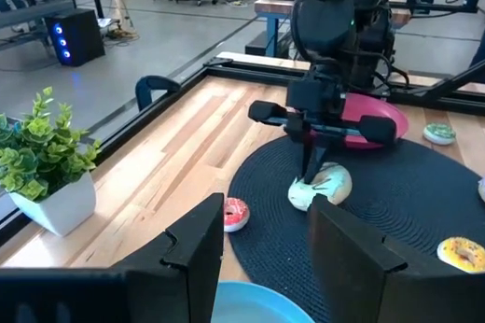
Input: A list of the two items meant to run from left to right was accidentally written right to left. Which item heads that mistaken list, the cream donut located at (329,184) or the pink donut located at (236,210)?
Output: the cream donut
Input: Picture this frame reflected across its horizontal center line. On which side of the cream donut located at (329,184), right or left, does the pink donut located at (236,210) land?
Output: left
